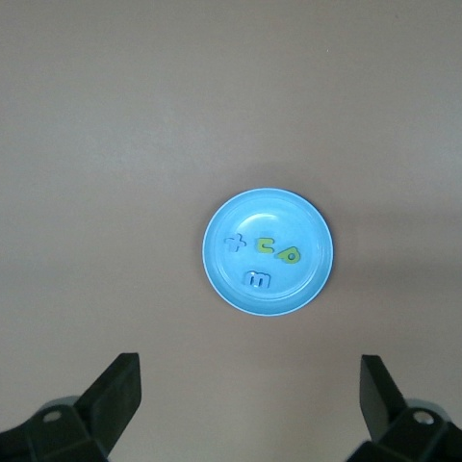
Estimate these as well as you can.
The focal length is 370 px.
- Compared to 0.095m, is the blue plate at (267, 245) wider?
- Yes.
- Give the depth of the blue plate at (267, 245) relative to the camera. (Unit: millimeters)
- Around 590mm.
